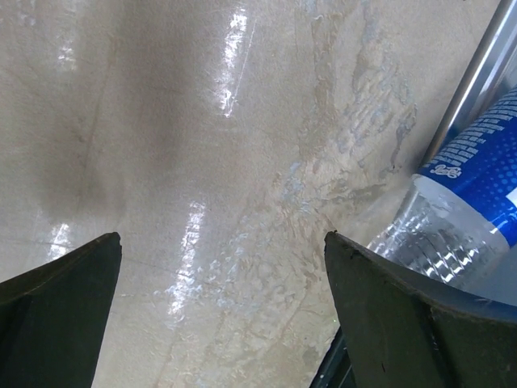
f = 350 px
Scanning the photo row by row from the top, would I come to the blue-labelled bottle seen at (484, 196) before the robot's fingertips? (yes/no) yes
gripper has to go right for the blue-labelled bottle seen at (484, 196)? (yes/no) yes
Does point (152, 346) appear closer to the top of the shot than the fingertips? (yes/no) no
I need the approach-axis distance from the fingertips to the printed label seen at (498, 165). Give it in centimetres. approx. 3.8 centimetres
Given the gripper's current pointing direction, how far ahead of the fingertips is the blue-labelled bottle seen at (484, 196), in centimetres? approx. 2.9 centimetres
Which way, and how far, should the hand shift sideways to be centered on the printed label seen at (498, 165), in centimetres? right: 12.8 centimetres
